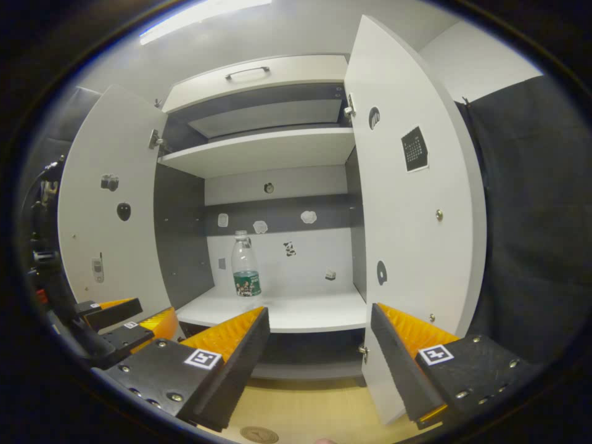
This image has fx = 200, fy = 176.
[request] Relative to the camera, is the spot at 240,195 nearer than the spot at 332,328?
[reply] no
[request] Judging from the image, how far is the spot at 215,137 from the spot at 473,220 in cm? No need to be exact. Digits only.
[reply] 80
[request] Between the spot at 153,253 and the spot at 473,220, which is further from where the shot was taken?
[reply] spot at 153,253
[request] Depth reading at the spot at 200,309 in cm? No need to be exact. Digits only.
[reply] 43
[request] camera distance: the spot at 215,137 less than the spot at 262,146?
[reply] no
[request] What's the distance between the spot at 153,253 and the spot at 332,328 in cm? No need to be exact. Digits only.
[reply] 45
